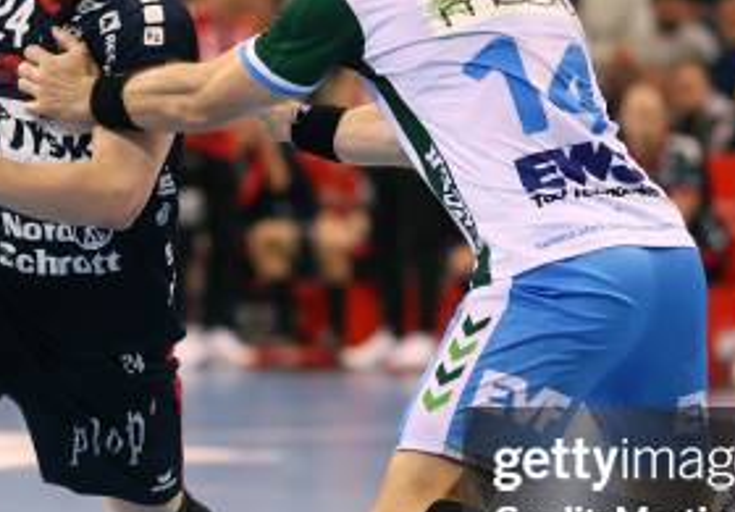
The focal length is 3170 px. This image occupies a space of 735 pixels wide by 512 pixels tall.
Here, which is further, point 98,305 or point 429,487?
point 98,305

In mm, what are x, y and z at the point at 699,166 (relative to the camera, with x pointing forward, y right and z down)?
(18401, 1920, -516)

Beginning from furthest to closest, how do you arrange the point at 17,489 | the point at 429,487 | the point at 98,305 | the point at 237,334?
the point at 237,334, the point at 17,489, the point at 98,305, the point at 429,487

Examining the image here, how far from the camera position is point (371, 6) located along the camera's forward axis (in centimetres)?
693

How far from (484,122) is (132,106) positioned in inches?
32.8

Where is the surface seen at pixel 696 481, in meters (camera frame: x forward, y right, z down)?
(7.08, 0.73, 0.50)

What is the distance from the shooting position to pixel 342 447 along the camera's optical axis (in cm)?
1574

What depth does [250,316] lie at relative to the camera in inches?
852

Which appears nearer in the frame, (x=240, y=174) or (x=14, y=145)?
(x=14, y=145)

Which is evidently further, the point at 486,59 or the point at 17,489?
the point at 17,489

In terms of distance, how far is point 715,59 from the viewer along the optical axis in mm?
21012

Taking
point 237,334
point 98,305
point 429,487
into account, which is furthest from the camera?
point 237,334

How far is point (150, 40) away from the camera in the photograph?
25.7 ft

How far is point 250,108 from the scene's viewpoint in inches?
277

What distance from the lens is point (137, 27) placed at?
7856 mm

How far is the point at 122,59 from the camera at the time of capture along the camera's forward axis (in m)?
7.83

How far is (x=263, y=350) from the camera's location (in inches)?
826

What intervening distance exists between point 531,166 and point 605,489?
0.79 metres

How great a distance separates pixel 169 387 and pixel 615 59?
39.7 feet

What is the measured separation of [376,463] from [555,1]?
8151 millimetres

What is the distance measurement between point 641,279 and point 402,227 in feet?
44.5

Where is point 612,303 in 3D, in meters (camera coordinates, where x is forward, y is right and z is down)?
(6.87, 0.53, 0.10)

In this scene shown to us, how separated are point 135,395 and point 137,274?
1.02 feet
